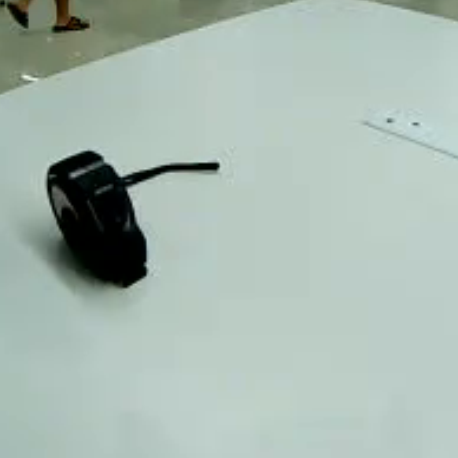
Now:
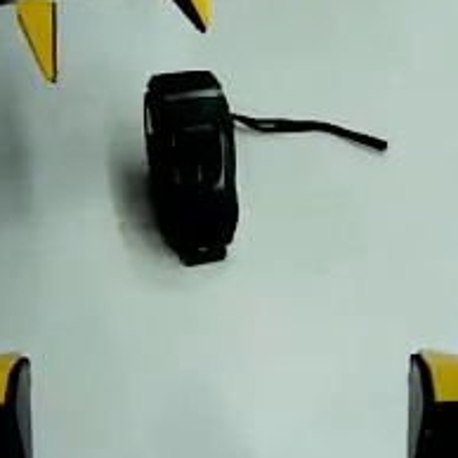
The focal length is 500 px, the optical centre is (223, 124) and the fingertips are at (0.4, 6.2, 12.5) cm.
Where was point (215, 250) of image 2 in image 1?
[139, 270]
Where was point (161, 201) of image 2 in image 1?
[89, 250]
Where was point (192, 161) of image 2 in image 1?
[108, 213]
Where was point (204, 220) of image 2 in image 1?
[126, 251]
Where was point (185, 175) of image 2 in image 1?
[106, 224]
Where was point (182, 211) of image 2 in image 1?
[109, 249]
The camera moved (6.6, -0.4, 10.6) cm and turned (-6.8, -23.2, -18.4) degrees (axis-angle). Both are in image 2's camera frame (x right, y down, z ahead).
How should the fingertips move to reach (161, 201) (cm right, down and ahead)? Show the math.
In image 1: (89, 250)
Lens distortion: too large to triangulate
Depth by eye ~ 27.7 cm
Right of the camera = (x - centre x) * depth / focal length = (161 - 223) * 27.7 / 500 = -3.4 cm
Down from the camera = (y - centre y) * depth / focal length = (201 - 124) * 27.7 / 500 = 4.3 cm
From the fingertips = (right, down, depth) - fingertips = (-3.4, 4.3, 27.7) - (0.4, 6.2, 12.5) = (-3.8, -1.9, 15.2) cm
Is that point where the fingertips would close? no
